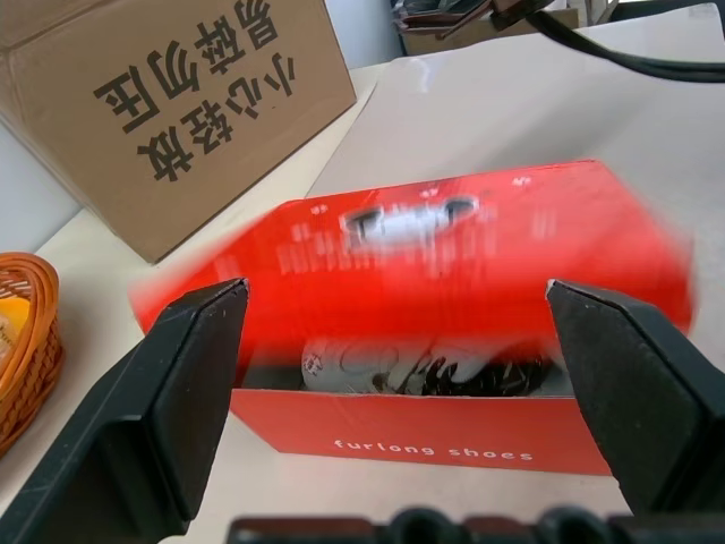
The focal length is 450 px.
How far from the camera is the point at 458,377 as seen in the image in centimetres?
18.2

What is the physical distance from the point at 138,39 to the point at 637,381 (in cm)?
46.8

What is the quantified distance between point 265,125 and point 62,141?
0.655 ft

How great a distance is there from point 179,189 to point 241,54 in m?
0.16

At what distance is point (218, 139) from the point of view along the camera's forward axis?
469 millimetres

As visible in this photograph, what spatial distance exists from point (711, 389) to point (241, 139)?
489 mm

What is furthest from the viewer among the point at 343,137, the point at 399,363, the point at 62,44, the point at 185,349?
the point at 343,137

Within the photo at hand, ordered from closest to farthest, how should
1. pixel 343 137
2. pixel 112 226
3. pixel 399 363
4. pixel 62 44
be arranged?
pixel 399 363 → pixel 62 44 → pixel 112 226 → pixel 343 137

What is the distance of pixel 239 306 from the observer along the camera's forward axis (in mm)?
97

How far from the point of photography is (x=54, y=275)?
388 millimetres

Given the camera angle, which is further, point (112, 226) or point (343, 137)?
point (343, 137)

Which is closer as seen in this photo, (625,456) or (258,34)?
(625,456)

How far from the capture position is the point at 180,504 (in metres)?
0.07

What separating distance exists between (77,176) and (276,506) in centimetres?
33.8

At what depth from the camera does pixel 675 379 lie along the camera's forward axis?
6.4 cm

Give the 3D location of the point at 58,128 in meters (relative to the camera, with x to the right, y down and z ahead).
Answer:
(-0.262, -0.124, 0.376)

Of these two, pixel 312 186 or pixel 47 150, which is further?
pixel 312 186

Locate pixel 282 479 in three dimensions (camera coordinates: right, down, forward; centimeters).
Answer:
(-4.5, 11.6, 24.9)

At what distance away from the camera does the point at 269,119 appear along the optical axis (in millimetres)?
501

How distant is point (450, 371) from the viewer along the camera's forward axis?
0.18 meters

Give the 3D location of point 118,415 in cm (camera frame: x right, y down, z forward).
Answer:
(-3.3, 1.9, 5.9)

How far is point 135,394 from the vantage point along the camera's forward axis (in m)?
0.06

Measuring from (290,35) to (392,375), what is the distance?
1.452 ft
